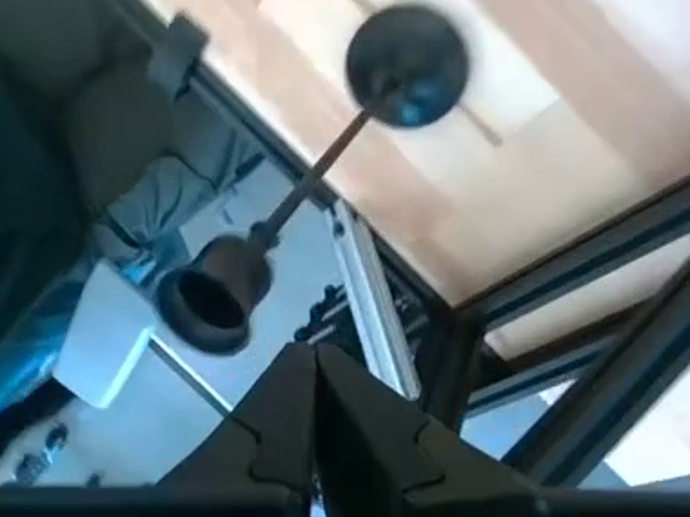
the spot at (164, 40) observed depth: 38 centimeters
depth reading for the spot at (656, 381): 25 centimeters
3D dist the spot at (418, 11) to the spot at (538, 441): 22 centimeters
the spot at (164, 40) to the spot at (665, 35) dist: 28 centimeters
